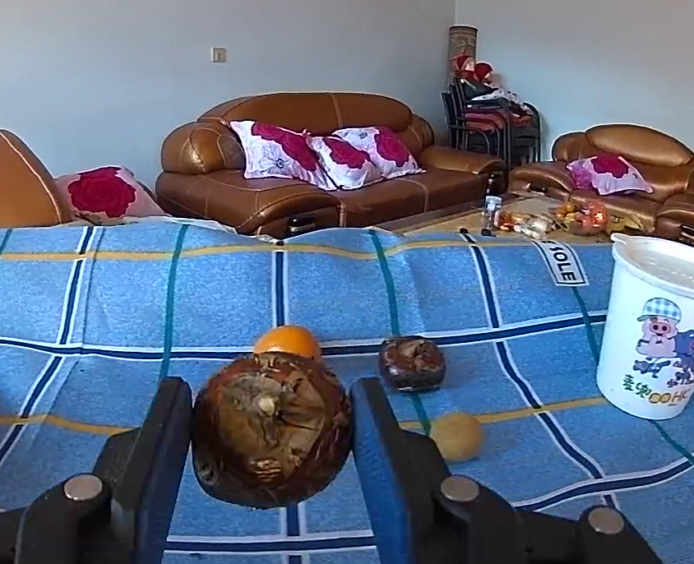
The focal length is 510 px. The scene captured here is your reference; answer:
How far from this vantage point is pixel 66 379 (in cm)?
27.8

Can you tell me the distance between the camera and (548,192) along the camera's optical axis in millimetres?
3041

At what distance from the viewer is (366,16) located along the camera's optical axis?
337.8 cm

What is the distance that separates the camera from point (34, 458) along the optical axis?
0.21 m

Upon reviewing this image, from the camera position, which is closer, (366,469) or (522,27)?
(366,469)

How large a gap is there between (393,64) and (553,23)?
4.814 ft

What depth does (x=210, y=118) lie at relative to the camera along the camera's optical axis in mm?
2590

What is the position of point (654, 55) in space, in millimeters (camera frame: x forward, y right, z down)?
(3120, 2473, -1682)

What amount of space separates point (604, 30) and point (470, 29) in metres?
1.27

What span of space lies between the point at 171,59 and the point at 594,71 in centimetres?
318.1

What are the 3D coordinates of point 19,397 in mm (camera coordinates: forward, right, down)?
(255, -196, 74)

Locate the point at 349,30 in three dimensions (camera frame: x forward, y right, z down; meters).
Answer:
(3.295, 0.070, -1.787)

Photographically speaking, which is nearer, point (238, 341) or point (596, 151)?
point (238, 341)

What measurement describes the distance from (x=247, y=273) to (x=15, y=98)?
2298 mm

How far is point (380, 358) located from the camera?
0.32 metres

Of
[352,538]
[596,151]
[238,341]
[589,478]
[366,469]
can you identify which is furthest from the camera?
[596,151]

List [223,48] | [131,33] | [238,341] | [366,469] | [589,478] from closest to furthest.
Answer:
[366,469], [589,478], [238,341], [131,33], [223,48]

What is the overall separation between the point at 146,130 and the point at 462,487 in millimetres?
2732

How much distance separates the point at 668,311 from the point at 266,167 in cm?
222.7

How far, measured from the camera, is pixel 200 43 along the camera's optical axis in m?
2.52

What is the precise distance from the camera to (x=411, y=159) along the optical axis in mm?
3084

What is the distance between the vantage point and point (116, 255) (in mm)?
350
